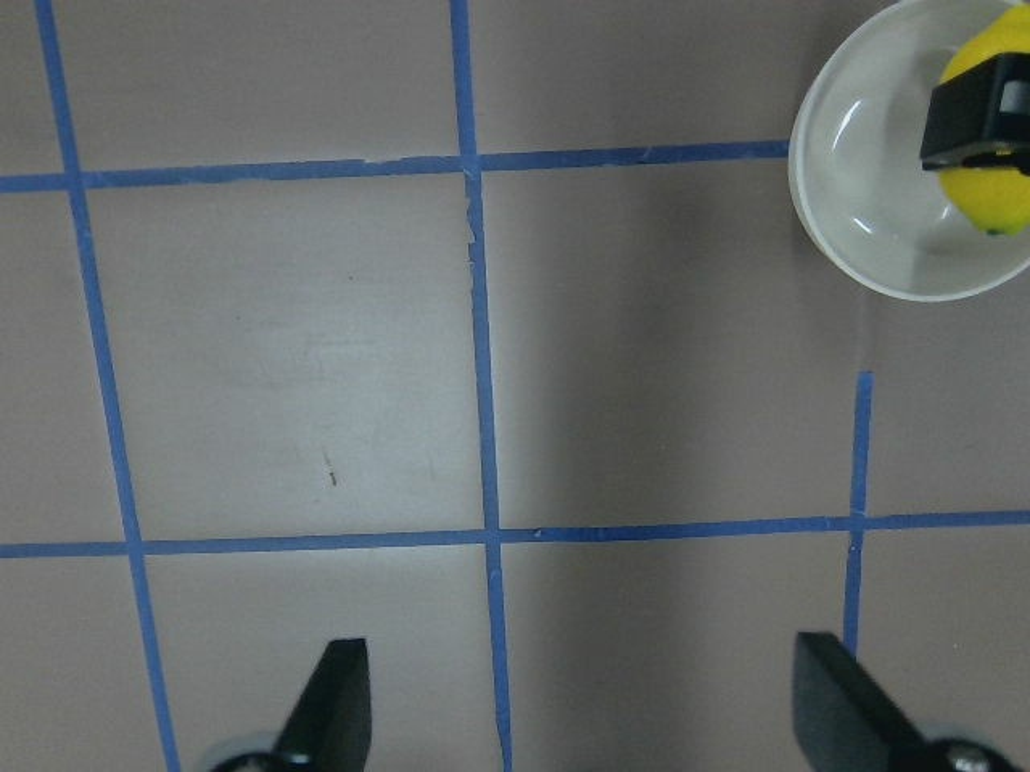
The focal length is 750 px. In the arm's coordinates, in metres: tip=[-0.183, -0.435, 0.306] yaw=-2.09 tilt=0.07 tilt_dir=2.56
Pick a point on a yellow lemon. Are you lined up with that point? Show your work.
Yellow lemon: at (992, 197)
Spot straight below the gripper: (544, 388)
Offset right in the picture ~ 0.196 m
Offset up in the picture ~ 0.105 m
Picture right, in the arm's axes = (cos(yaw), sin(yaw)) = (cos(-2.09), sin(-2.09)) = (-0.496, -0.868)
Picture up, in the arm's axes = (-sin(yaw), cos(yaw)) = (0.868, -0.496)
Move = offset right * picture right + offset up * picture up = 0.196 * (-0.496, -0.868) + 0.105 * (0.868, -0.496) = (-0.006, -0.222) m
Goal = tip + move = (-0.183, -0.435) + (-0.006, -0.222) = (-0.189, -0.657) m
Length of the move = sqrt((-0.006)**2 + (-0.222)**2) = 0.222 m
Lined up (within 0.02 m)? 0.222 >= 0.02, so no
